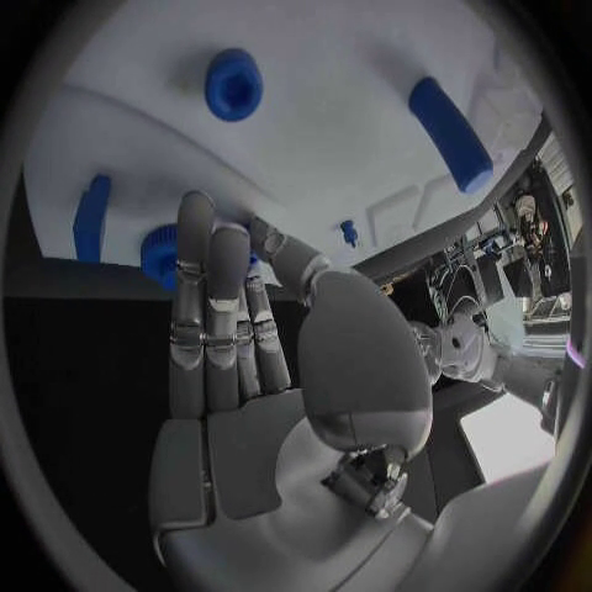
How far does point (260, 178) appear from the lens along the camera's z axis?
7.0 cm

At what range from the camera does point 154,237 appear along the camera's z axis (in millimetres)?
81

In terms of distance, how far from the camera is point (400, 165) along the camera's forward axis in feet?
0.292

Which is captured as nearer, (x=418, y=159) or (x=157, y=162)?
(x=157, y=162)

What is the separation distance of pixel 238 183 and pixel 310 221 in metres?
0.071

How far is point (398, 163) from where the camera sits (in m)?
0.086

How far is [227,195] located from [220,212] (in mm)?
13

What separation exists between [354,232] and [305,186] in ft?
0.256

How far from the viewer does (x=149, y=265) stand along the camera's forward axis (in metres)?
0.091

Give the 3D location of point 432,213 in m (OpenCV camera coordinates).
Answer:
(0.193, -0.090, 0.169)

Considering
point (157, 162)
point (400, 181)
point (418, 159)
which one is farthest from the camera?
point (400, 181)

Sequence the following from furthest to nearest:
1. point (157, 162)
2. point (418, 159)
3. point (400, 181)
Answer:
point (400, 181) > point (418, 159) > point (157, 162)

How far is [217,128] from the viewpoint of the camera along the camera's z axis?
0.138 ft

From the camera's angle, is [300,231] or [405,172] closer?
[405,172]

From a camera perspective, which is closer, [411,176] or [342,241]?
[411,176]

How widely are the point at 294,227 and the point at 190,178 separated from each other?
8.9 centimetres

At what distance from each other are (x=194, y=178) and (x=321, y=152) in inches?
2.47

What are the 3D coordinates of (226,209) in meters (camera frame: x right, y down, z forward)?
(-0.040, -0.043, 0.094)

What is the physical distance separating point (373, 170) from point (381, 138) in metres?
0.028

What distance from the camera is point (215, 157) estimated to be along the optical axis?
0.201 ft

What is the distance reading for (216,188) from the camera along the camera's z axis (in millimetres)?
77

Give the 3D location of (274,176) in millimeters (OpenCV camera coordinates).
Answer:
(-8, -46, 73)

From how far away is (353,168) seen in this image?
83 mm
